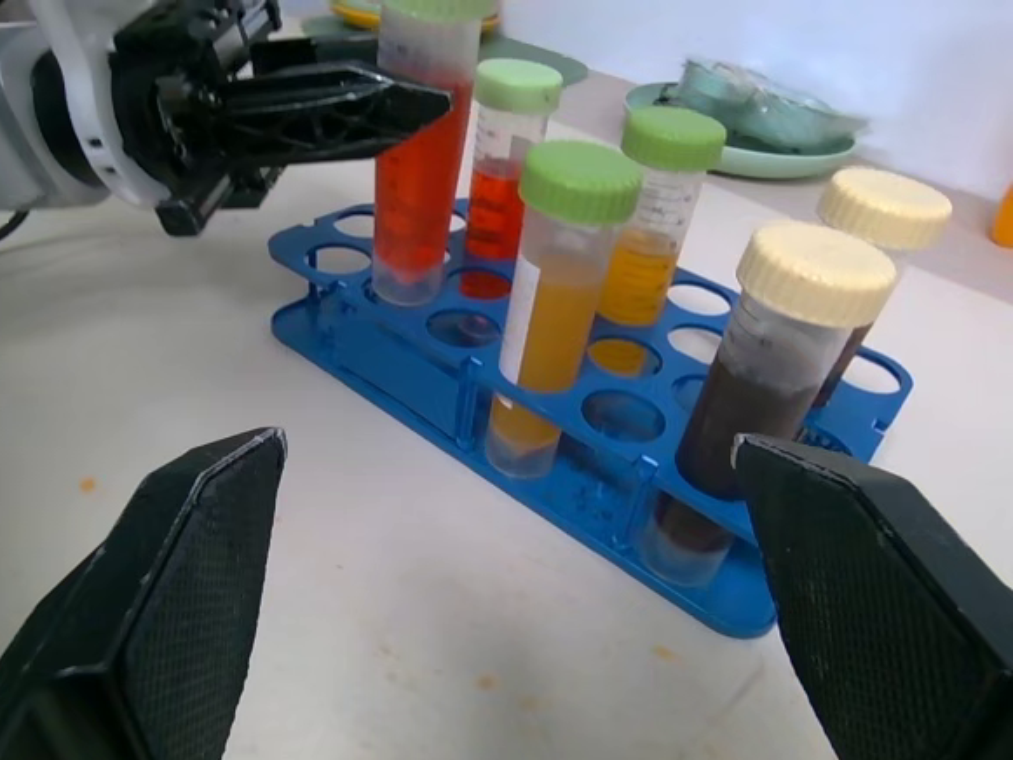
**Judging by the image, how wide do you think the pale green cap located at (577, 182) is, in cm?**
I'd say 3.1 cm.

